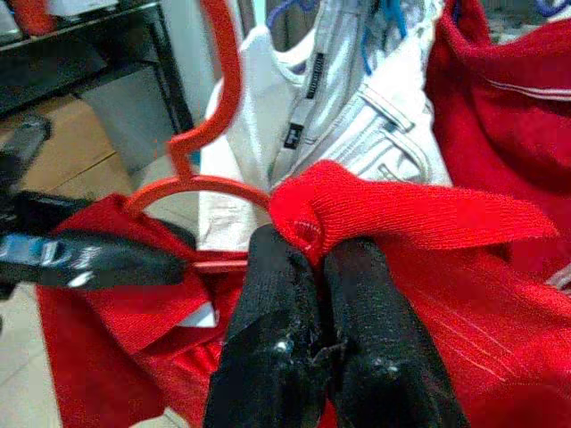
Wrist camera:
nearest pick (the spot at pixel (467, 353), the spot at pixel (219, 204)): spot at pixel (467, 353)
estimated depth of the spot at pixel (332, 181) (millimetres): 84
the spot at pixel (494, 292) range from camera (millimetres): 104
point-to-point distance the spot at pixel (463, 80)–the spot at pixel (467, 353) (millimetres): 360
